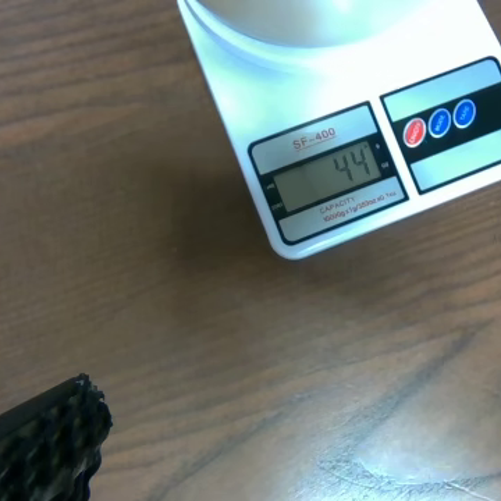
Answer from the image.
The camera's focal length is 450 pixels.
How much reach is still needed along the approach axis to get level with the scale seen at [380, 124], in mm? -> Roughly 166 millimeters ahead of the tips.
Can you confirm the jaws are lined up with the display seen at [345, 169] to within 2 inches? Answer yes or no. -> yes
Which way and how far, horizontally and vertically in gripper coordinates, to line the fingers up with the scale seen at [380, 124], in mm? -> It's 36 millimeters right and 29 millimeters up.
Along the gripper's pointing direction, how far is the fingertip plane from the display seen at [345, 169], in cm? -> Roughly 15.2 centimeters ahead of the tips.
